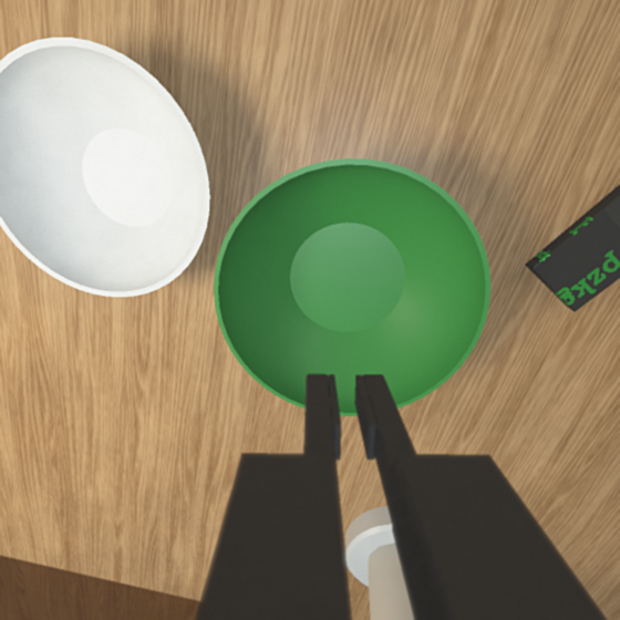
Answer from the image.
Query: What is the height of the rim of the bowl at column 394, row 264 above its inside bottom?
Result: about 4.3 centimeters
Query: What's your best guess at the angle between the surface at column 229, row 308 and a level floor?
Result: about 68 deg
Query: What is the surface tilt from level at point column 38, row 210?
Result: about 47 deg
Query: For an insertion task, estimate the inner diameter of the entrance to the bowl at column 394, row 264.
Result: about 14.0 centimeters
